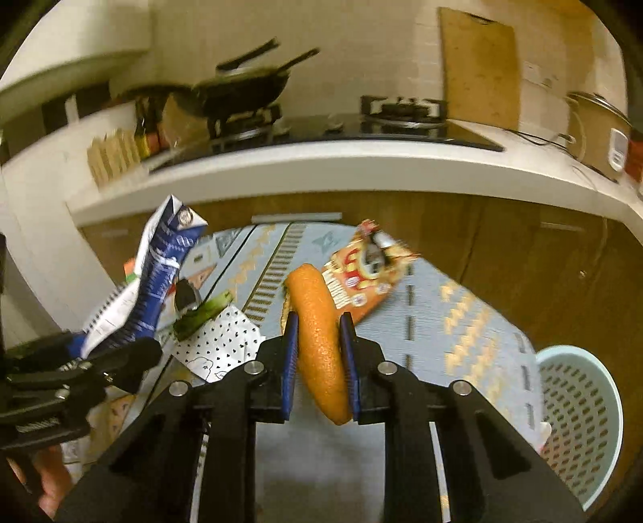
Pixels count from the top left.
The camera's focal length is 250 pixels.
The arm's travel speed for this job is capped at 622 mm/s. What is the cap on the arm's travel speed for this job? 622 mm/s
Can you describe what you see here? Your black gripper is at a carrot on a patterned cloth with snack packets and a green vegetable piece around it, while a stove with pans sits on the counter behind.
How far from the camera would you say the snack wrapper seen at x=369, y=273 is? Approx. 23.4 centimetres.
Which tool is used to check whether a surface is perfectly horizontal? A spirit level
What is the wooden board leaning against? The tiled kitchen wall
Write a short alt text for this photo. A robot gripper reaches around a carrot on a cloth-covered table in a kitchen.
Check which of the green vegetable scrap seen at x=201, y=318 and the surface at x=473, y=361 is farther from the camera. The green vegetable scrap seen at x=201, y=318.
